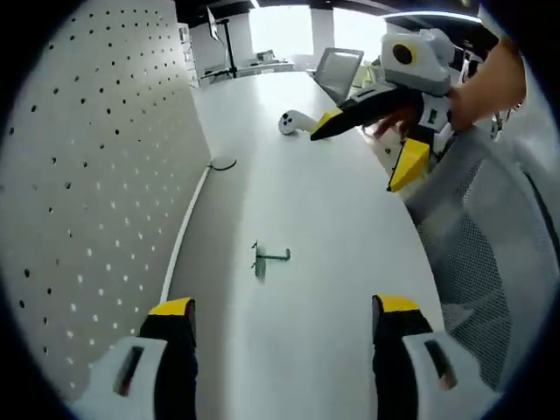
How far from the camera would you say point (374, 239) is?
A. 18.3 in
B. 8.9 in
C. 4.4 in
B
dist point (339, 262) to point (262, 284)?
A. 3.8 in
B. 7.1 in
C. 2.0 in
A
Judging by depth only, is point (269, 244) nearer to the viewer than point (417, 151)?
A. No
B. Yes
A
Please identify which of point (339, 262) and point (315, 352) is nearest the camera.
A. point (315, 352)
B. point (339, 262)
A
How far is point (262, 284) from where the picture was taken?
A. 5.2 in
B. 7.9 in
B
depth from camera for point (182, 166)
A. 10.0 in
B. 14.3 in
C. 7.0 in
A
